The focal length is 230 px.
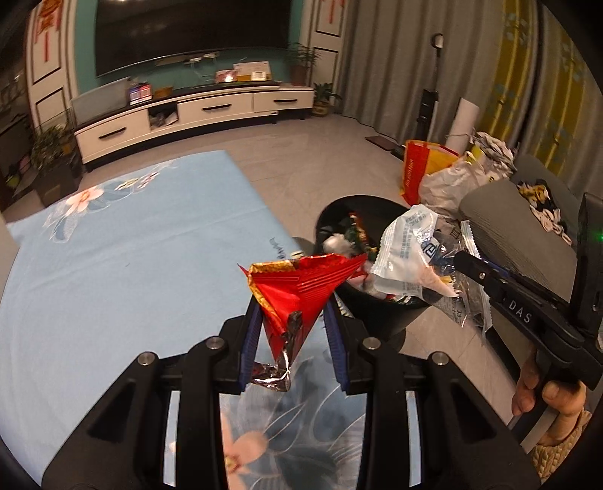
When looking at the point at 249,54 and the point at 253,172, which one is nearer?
the point at 253,172

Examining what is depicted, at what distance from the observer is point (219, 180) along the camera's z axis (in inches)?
15.85

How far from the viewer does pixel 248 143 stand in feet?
5.05

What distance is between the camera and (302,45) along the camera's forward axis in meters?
1.62

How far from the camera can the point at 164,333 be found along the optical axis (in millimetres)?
205

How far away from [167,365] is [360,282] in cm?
25.5

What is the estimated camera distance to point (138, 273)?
25.0 centimetres

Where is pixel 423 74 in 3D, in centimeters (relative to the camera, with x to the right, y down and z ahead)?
(111.8, -142.8, 133.6)

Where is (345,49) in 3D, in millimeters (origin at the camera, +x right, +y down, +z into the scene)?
(578, -2092, 1812)

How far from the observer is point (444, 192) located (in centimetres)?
80.5

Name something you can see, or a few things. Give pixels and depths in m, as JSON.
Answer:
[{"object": "TV cabinet", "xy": [189, 113], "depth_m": 1.429}, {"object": "bag", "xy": [407, 256], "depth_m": 0.177}, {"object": "blue flowered tablecloth", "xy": [113, 264], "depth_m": 0.253}, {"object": "red foil snack wrapper", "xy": [298, 290], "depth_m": 0.113}]

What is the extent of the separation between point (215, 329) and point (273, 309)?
0.470 feet

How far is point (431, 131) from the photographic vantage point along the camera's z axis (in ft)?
4.74

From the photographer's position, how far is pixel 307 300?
11.2 centimetres

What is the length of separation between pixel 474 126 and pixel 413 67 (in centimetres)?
79.9

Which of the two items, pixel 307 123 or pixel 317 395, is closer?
pixel 317 395

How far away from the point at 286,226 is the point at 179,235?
0.68 m

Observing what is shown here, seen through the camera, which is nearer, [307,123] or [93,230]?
[93,230]
